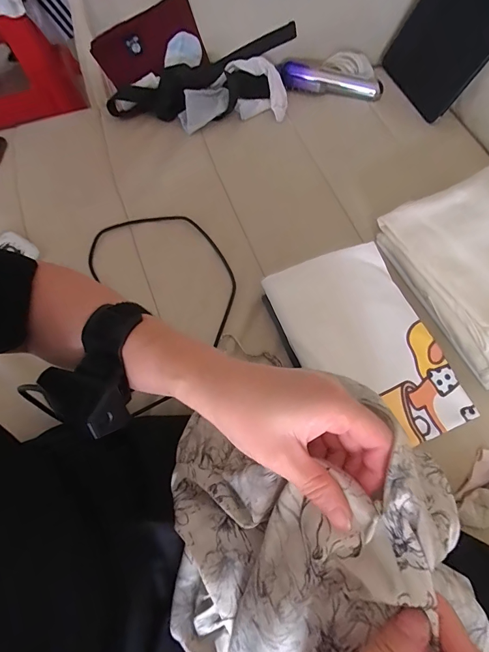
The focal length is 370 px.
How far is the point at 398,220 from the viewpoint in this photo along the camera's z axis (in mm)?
519

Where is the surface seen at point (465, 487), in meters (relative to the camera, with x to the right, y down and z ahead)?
(0.284, 0.207, 0.471)

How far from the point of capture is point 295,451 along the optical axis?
207 millimetres

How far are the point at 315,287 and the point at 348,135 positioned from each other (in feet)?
1.213

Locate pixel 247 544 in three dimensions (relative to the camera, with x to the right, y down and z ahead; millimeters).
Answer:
(2, 178, 300)

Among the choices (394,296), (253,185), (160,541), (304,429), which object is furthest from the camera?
(253,185)

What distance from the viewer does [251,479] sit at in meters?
0.252

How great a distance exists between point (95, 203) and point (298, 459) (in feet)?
1.957

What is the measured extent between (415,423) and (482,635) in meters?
0.185

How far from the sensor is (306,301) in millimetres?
459

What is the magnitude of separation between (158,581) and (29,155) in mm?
702

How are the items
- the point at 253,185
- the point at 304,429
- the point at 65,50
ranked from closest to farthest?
the point at 304,429, the point at 253,185, the point at 65,50

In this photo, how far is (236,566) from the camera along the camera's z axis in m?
0.291

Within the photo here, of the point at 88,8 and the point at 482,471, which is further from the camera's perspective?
the point at 88,8

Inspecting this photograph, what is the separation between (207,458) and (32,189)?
56.4 centimetres

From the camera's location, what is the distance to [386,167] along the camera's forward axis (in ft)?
2.156

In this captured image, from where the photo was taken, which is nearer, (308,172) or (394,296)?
(394,296)

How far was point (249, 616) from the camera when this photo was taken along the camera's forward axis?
26.1 cm

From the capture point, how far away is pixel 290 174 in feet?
2.137

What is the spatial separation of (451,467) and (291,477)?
369mm

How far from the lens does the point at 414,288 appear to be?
1.668ft

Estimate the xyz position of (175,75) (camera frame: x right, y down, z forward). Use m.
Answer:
(-0.119, -0.433, 0.635)

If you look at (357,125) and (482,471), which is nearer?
(482,471)
